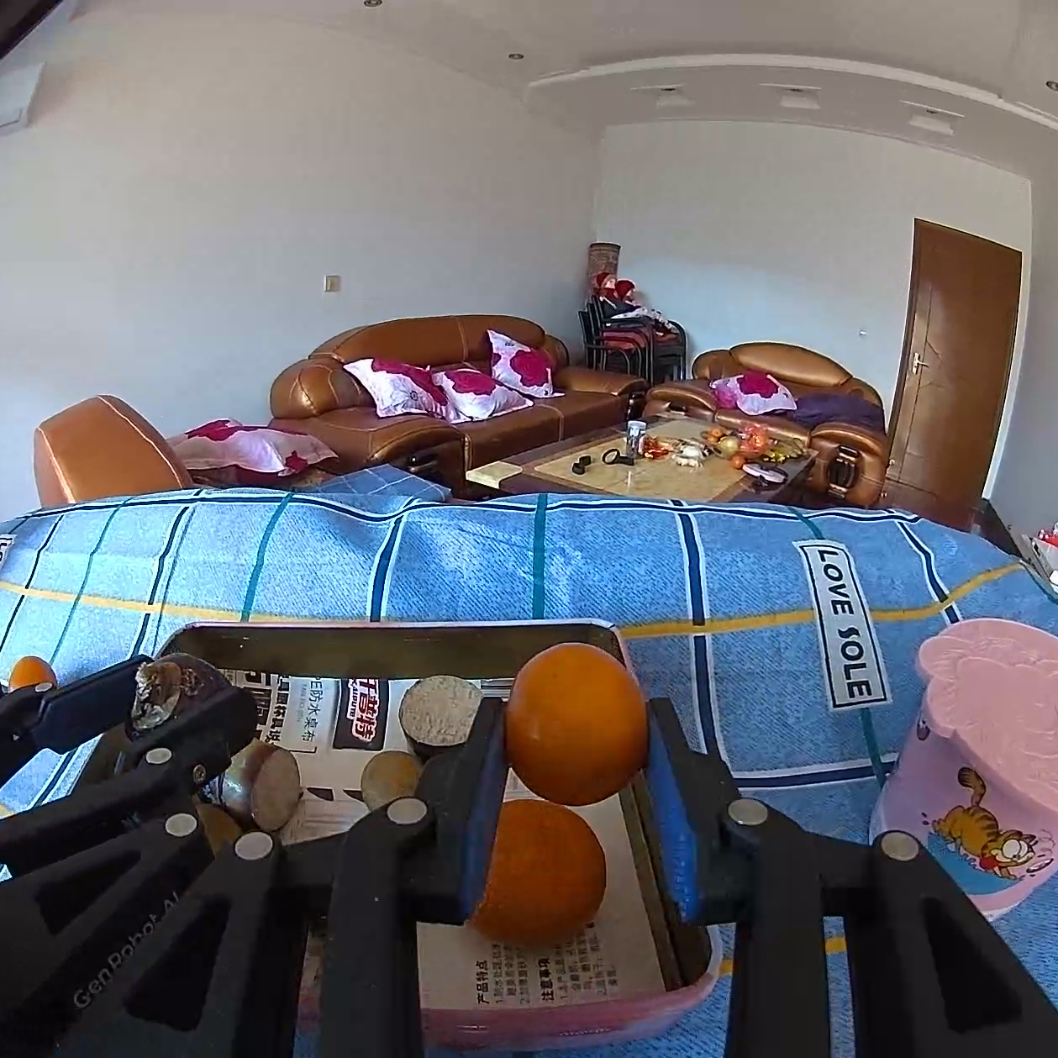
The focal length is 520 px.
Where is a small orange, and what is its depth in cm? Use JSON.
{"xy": [576, 722], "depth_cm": 10.2}
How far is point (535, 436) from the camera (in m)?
2.39
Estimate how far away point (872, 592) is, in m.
0.25
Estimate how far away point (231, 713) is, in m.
0.12
